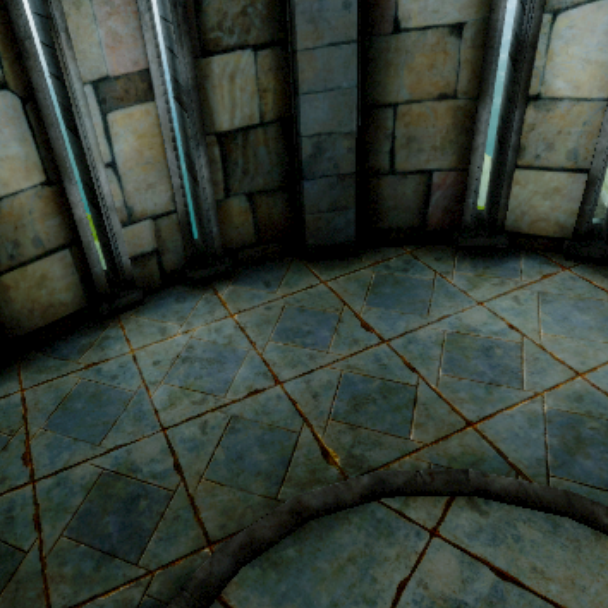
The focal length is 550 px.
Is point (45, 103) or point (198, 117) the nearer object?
point (45, 103)

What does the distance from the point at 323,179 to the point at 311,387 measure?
191 cm

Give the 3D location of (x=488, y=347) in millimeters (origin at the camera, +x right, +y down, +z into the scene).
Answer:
(1354, 313, 4532)

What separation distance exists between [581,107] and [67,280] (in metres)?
4.43

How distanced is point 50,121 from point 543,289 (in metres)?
4.27

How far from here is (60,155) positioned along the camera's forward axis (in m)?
3.96

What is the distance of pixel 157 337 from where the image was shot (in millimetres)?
4704

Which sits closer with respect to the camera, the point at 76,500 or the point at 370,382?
the point at 76,500

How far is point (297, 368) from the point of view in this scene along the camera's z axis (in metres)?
4.39

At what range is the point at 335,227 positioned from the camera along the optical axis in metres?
5.32

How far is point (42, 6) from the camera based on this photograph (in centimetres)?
348

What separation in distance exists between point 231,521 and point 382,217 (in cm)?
321

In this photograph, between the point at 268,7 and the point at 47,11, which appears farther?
the point at 268,7

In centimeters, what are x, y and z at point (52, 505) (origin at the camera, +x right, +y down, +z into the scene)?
(-165, 131, 345)

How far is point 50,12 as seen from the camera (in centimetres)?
346

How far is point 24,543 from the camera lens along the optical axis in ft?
10.7

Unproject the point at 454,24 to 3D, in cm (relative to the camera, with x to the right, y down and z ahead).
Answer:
(113, -219, 439)

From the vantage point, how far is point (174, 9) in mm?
3903

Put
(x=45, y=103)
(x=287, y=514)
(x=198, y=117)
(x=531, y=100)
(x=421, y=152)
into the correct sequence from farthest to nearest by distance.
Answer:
(x=421, y=152), (x=531, y=100), (x=198, y=117), (x=45, y=103), (x=287, y=514)

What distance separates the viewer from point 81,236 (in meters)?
4.40

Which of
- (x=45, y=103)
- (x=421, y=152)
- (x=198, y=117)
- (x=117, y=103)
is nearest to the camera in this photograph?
(x=45, y=103)

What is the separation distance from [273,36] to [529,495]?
3.64 metres

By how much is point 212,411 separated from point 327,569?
53.1 inches
